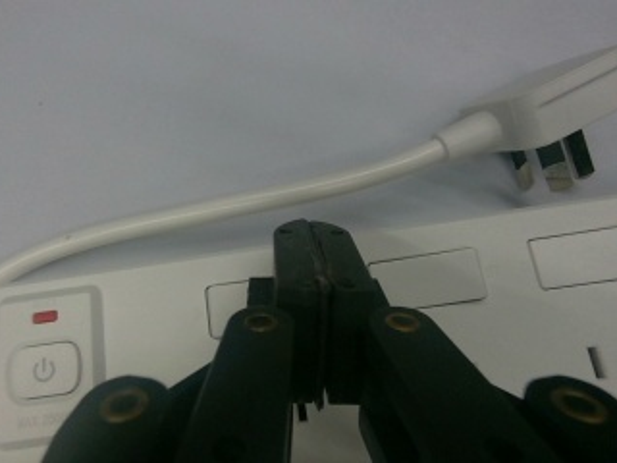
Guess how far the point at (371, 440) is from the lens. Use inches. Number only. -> 2.8
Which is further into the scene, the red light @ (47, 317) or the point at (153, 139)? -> point at (153, 139)
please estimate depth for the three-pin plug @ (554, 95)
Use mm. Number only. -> 116
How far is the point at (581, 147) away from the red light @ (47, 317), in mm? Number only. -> 165
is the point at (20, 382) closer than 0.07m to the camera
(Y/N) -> N
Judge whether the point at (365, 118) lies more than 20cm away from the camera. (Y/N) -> N
